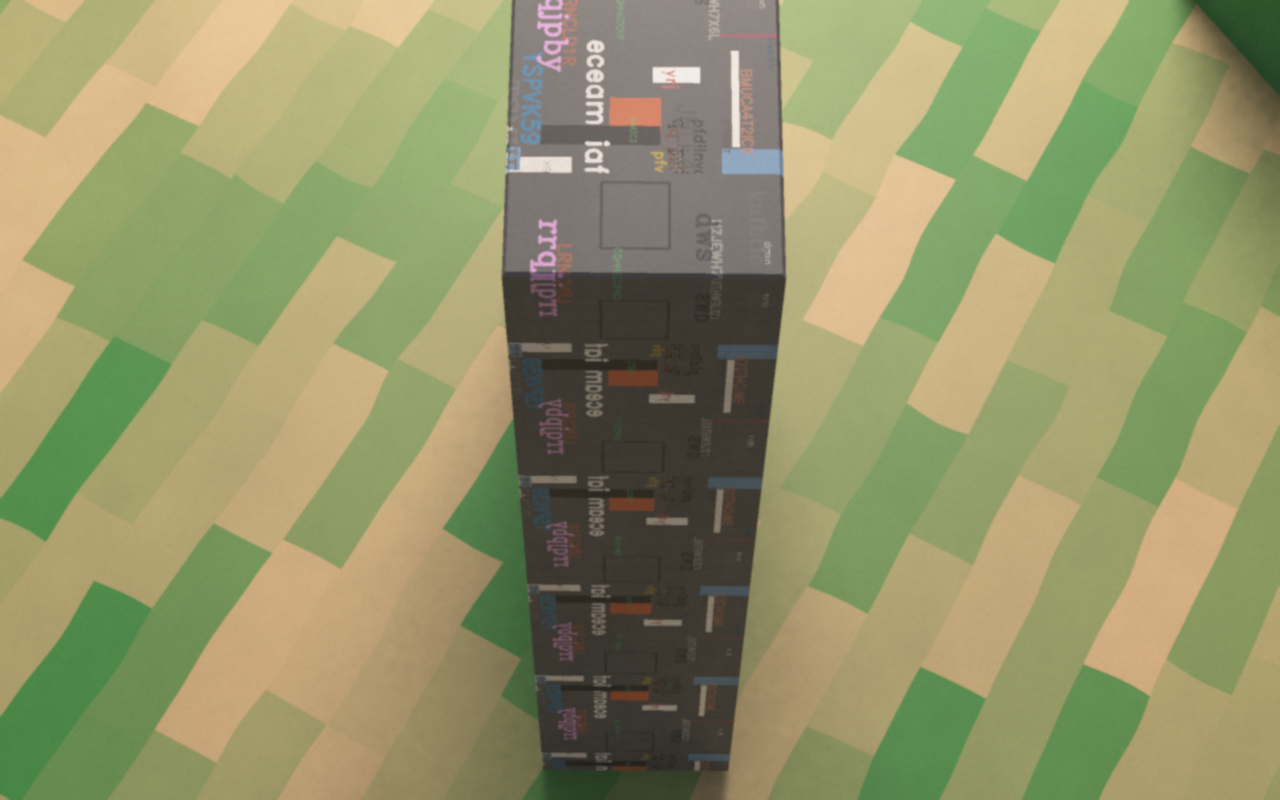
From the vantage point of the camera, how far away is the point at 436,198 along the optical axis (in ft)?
2.71

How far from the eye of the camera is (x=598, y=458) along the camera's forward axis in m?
0.55

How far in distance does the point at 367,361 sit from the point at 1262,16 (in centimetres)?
32.5

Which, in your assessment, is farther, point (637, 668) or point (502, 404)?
point (502, 404)

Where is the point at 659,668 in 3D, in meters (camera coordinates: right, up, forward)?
(0.005, -0.072, 0.658)

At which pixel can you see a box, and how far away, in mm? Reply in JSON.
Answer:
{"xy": [641, 360], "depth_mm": 506}

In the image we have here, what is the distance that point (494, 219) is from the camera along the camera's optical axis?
2.695 feet

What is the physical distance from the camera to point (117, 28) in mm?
857

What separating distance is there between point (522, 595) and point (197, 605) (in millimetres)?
100

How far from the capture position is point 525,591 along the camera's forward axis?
0.76 m

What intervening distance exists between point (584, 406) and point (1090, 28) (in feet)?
1.31

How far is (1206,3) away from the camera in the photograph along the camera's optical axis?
86.0 centimetres

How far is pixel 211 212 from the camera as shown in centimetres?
82.2

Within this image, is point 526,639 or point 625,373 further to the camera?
point 526,639

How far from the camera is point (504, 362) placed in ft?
2.61

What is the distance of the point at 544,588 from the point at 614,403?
101 millimetres

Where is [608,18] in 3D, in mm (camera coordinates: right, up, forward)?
(-6, 79, 504)
